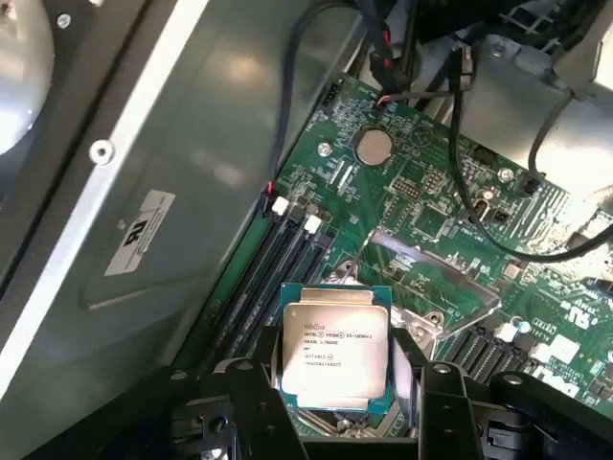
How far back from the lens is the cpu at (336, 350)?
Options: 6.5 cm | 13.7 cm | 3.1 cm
13.7 cm
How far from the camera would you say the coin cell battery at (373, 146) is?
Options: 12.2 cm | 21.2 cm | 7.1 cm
21.2 cm
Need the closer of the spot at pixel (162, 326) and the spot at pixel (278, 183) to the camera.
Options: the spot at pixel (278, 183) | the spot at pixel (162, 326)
the spot at pixel (162, 326)
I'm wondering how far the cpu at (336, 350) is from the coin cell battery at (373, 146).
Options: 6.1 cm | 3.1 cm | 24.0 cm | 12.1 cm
12.1 cm
